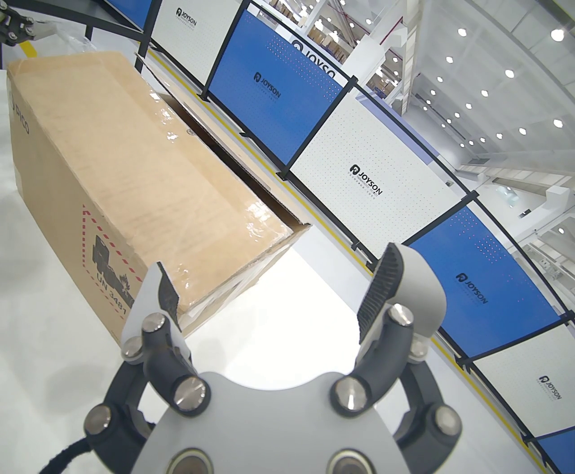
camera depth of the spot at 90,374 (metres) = 0.23
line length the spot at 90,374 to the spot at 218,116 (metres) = 2.86
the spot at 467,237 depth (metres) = 1.91
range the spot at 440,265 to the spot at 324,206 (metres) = 1.33
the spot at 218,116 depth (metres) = 2.51
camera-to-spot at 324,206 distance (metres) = 2.57
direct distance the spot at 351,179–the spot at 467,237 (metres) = 1.20
